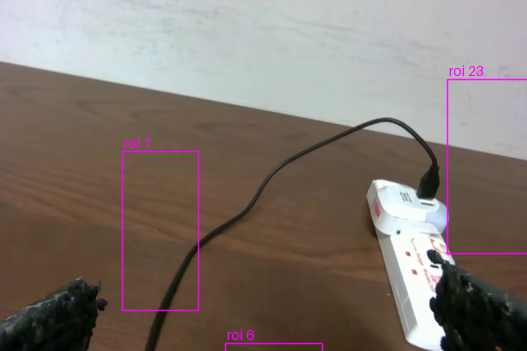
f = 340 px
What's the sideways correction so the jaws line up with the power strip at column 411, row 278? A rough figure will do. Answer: right: 14 cm
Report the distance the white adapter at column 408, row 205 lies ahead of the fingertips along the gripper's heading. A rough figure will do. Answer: approximately 22 cm
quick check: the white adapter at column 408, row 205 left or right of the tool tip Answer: right
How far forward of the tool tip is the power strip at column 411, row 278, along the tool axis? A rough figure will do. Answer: approximately 17 cm
